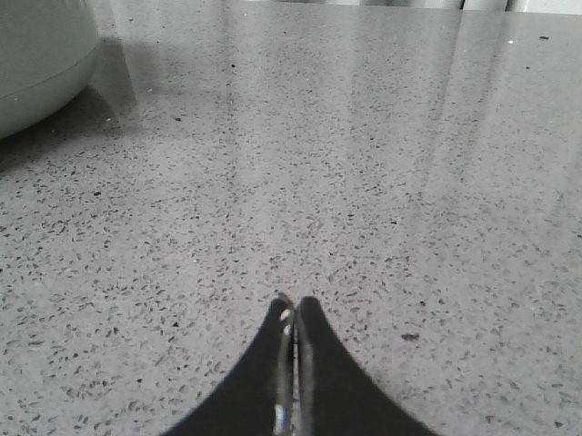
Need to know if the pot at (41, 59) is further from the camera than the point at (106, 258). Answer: Yes
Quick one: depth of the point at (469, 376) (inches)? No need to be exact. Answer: The depth is 6 inches.
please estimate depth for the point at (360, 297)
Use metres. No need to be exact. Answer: Around 0.18 metres.
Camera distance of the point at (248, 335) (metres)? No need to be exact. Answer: It's roughly 0.16 metres from the lens.
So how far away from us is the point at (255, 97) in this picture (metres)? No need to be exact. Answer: That's 0.33 metres.
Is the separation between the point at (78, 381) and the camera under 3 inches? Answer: No
